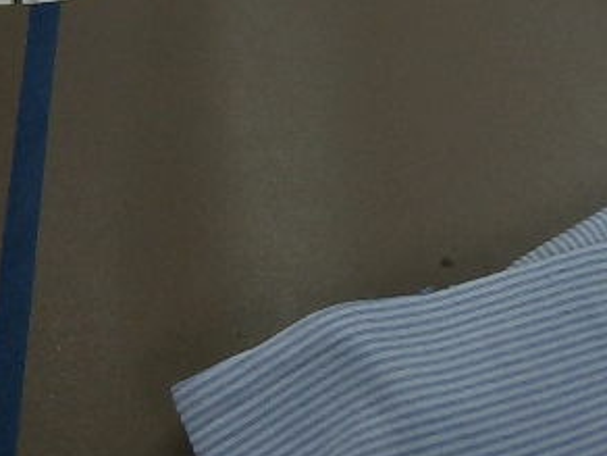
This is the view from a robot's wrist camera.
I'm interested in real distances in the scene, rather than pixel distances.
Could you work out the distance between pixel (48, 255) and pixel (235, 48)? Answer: 9.0 cm.
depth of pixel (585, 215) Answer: 28.3 cm.
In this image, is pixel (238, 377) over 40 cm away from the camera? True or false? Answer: False.
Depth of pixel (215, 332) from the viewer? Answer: 26.8 cm.
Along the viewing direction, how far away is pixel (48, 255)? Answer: 28.4 cm.
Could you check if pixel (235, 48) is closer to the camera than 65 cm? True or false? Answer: True.
